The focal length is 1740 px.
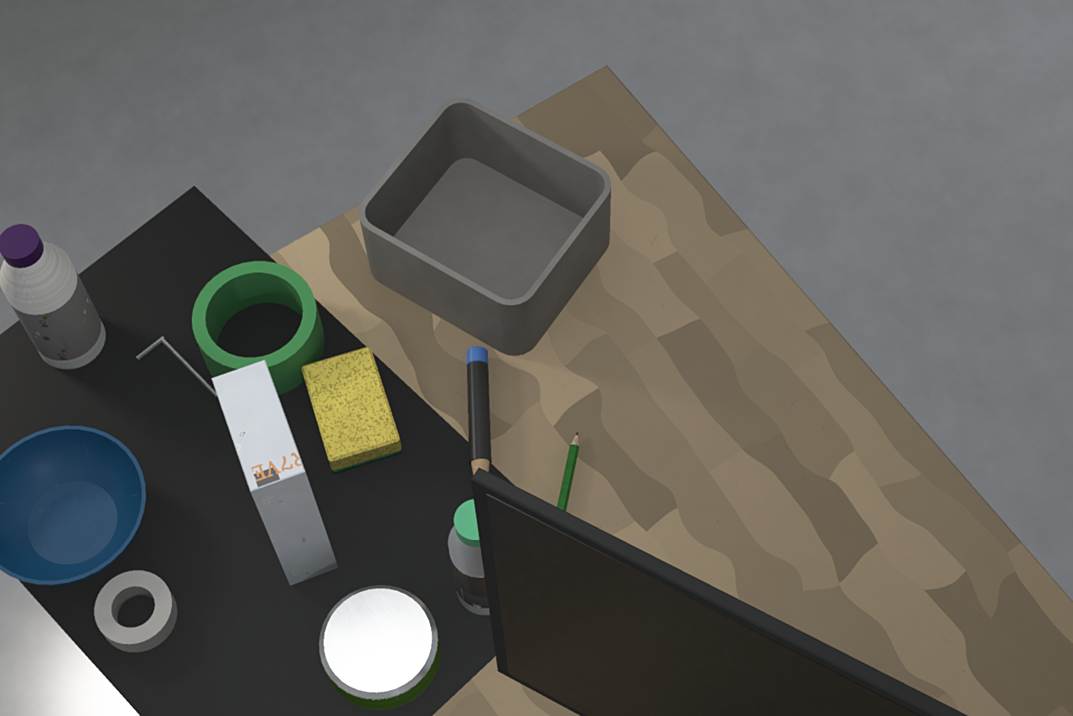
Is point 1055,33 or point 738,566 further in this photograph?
point 1055,33

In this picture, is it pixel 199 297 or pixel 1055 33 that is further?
pixel 1055 33

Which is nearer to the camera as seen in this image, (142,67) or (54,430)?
(54,430)

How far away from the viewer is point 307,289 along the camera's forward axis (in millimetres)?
1364

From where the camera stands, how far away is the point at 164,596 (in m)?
1.279

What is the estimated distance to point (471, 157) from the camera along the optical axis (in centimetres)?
147.1

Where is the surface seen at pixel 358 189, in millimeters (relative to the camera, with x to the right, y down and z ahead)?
(-227, -215, 2219)

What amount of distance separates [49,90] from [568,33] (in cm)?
69.3

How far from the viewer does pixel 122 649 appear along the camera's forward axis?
1277 millimetres

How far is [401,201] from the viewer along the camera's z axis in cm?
141.6

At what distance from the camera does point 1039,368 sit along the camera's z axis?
2076mm

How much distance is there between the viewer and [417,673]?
4.037 ft

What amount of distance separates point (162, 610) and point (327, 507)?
5.72 inches

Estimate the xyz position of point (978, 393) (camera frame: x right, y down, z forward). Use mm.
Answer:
(524, 42, 2063)

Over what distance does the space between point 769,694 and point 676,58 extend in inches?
58.70

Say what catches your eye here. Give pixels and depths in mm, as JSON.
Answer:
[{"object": "box", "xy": [275, 471], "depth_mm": 1150}]

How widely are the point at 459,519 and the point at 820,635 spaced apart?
0.954 feet

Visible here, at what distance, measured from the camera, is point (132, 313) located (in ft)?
4.637
